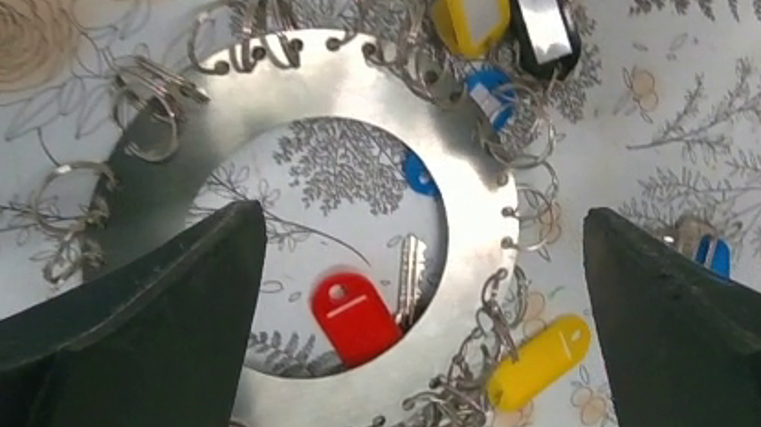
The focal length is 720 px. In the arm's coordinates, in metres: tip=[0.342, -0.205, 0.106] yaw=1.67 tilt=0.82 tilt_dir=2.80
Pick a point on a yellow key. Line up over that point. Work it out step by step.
Yellow key: pixel (558, 347)
Where the gripper would land: (309, 151)
Offset right in the picture ≈ 0.096 m
Offset up in the picture ≈ -0.083 m
Picture right, in the arm's axes = (cos(yaw), sin(yaw)) = (cos(1.67), sin(1.67)) = (-0.099, 0.995)
Picture up, in the arm's axes = (-sin(yaw), cos(yaw)) = (-0.995, -0.099)
Move = offset right × picture right + offset up × picture up = 0.096 × (-0.099, 0.995) + (-0.083) × (-0.995, -0.099) = (0.073, 0.104) m
Target = tip + move = (0.342, -0.205) + (0.073, 0.104) = (0.415, -0.101) m
Distance to move = √(0.073² + 0.104²) = 0.127 m
Lined up already (within 0.02 m)? 0.127 ≥ 0.02, so no
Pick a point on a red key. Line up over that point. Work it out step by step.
Red key: pixel (351, 310)
Where the gripper would land: (309, 151)
Offset right in the picture ≈ 0.013 m
Offset up in the picture ≈ -0.055 m
Picture right, in the arm's axes = (cos(yaw), sin(yaw)) = (cos(1.67), sin(1.67)) = (-0.099, 0.995)
Picture up, in the arm's axes = (-sin(yaw), cos(yaw)) = (-0.995, -0.099)
Move = offset right × picture right + offset up × picture up = 0.013 × (-0.099, 0.995) + (-0.055) × (-0.995, -0.099) = (0.053, 0.018) m
Target = tip + move = (0.342, -0.205) + (0.053, 0.018) = (0.395, -0.187) m
Distance to move = √(0.053² + 0.018²) = 0.056 m
Lined up already (within 0.02 m)? 0.056 ≥ 0.02, so no
